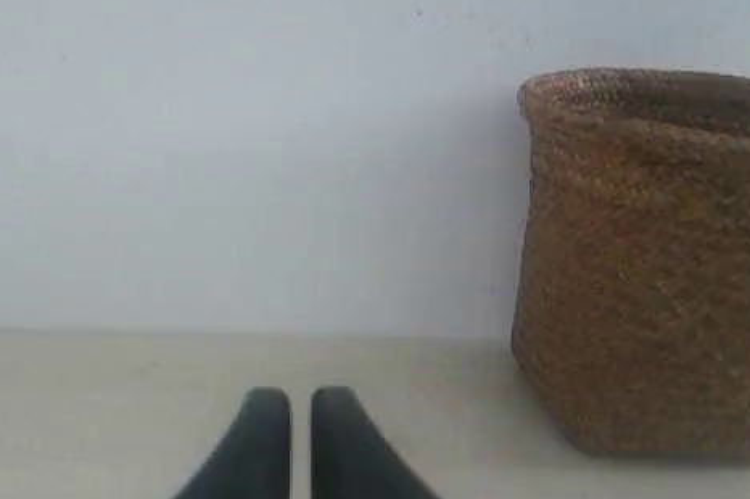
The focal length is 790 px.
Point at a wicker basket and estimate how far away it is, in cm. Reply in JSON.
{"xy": [671, 263], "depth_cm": 47.6}
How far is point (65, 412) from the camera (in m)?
0.57
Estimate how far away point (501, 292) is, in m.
0.70
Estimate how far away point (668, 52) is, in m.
0.63
